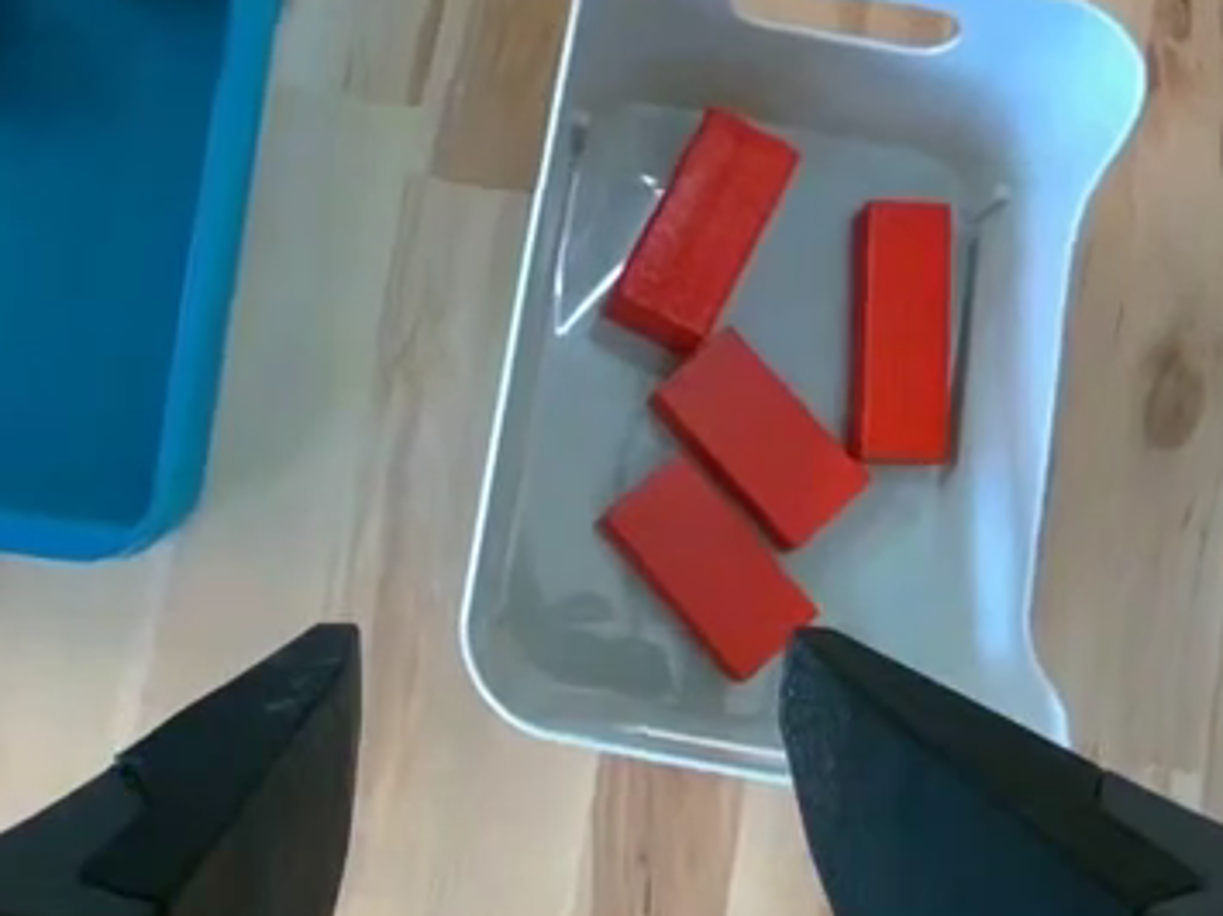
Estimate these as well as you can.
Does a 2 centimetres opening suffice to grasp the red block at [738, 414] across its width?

Nope.

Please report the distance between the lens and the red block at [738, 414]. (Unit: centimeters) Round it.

32 centimetres.

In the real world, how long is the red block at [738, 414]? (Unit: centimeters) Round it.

6 centimetres.

